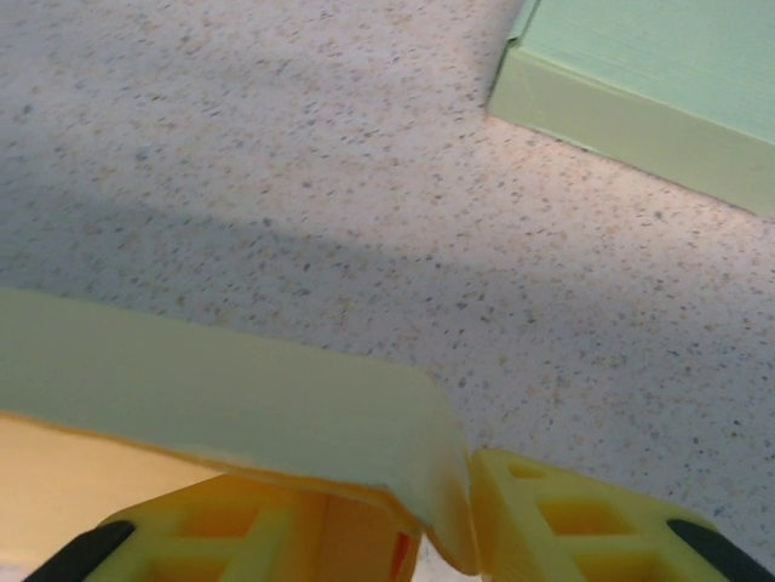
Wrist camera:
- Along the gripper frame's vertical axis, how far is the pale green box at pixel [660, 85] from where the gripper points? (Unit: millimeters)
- up: 64 mm
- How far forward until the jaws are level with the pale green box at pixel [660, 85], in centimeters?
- 15.5 cm
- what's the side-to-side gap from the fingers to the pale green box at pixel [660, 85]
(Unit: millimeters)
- right: 116 mm
